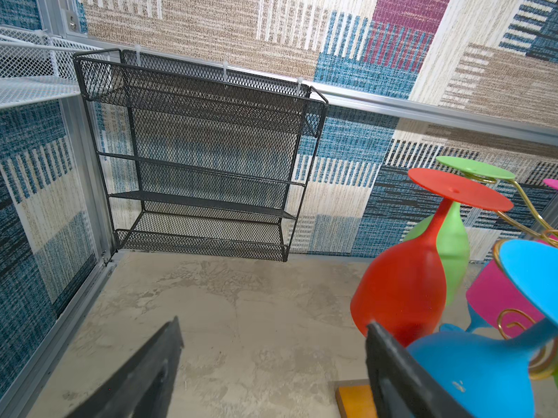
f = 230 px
Of the point at <524, 123> and the point at <49, 279>, the more distant from the viewpoint is the point at <524, 123>.
Taking depth into account, the point at <524, 123> and the point at <313, 252> are 58.5 cm apart.
The nearer to the camera, of the point at <381, 126> and the point at <348, 211>, is the point at <381, 126>.
Seen from the camera, the point at <313, 252> lies at a depth of 68.0 cm.
From where the picture was taken, the point at <247, 21> is about 39.5 cm away.
The point at <495, 36> appears at a camera distance of 45.8 cm.
